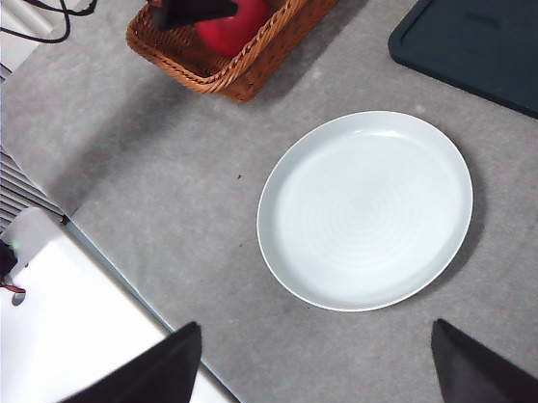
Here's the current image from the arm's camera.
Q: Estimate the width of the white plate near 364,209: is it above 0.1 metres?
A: Yes.
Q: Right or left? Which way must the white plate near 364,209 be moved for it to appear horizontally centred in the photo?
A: Left.
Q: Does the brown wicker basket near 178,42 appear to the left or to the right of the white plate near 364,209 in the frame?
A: Left.
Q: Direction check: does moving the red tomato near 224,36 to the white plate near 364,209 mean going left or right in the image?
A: Right.
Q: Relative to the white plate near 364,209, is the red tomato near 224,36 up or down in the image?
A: Up.
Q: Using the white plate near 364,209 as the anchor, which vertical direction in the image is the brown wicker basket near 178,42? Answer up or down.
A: Up.
